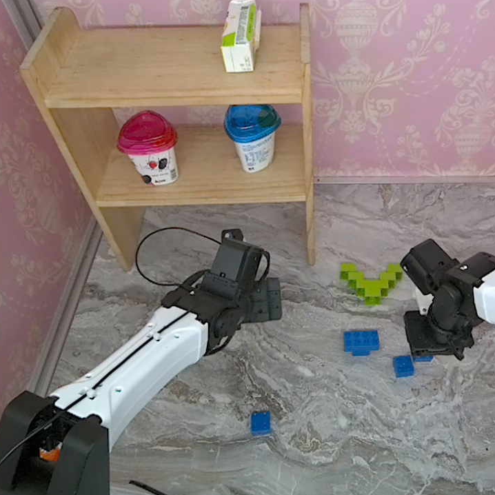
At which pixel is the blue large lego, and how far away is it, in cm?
(356, 342), 92.8 cm
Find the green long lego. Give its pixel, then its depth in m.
(374, 291), 1.001 m
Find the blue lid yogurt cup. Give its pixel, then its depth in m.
(253, 128), 0.871 m
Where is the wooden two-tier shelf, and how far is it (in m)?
(75, 97), 0.739 m
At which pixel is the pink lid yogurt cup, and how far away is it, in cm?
(149, 140), 84.5 cm
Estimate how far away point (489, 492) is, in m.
0.801
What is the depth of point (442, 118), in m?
1.124
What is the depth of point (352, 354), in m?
0.942
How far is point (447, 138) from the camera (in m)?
1.170
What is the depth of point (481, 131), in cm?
114.9
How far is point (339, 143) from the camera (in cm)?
117.6
